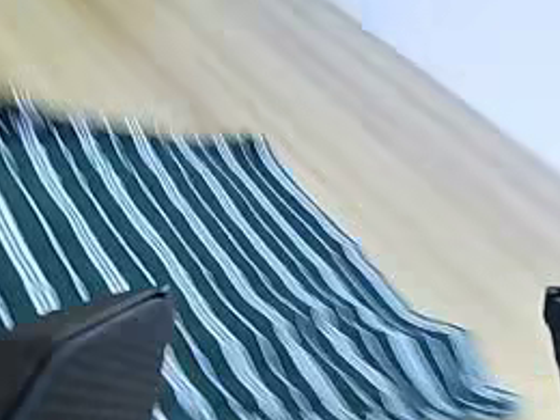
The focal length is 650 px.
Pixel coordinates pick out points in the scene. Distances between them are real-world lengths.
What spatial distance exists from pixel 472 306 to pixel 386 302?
2.94 inches

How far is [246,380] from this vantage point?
0.954 ft

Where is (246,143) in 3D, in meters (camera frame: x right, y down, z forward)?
(-0.025, -0.051, 0.515)

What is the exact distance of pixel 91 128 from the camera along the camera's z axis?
0.44 metres

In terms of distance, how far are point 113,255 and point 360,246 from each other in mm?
174

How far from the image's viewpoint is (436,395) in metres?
0.33

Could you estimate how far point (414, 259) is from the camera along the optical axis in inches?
17.86

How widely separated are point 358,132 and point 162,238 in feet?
1.04

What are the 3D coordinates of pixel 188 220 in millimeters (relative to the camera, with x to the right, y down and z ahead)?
(-52, 7, 390)

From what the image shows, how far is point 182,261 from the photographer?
1.152ft

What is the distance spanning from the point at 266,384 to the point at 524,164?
0.57 metres

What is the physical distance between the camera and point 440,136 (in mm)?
735

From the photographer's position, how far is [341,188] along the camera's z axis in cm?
51.2

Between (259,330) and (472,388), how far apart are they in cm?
12.4

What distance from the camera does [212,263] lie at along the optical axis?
1.183 ft

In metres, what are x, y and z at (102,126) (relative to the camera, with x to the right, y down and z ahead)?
(-0.115, -0.054, 0.451)

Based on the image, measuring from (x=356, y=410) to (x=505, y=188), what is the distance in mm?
433

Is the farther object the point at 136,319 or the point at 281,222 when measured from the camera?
the point at 281,222

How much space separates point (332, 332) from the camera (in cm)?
34.4
